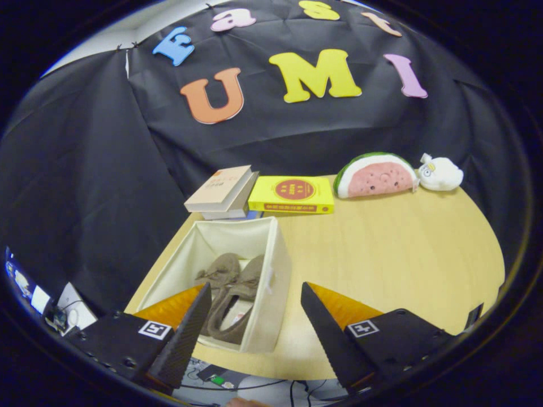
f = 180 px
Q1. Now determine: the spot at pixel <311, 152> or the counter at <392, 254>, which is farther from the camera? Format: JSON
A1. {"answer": "spot at pixel <311, 152>"}

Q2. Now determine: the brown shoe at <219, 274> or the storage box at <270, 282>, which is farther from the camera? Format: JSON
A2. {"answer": "brown shoe"}

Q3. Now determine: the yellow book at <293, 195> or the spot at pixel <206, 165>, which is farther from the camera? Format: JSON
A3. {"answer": "spot at pixel <206, 165>"}

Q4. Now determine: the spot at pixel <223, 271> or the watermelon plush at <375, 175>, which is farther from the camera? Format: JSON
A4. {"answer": "watermelon plush at <375, 175>"}

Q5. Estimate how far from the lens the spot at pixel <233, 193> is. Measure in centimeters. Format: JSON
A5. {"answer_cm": 60.3}

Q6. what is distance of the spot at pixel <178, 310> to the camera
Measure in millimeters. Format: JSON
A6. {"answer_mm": 88}

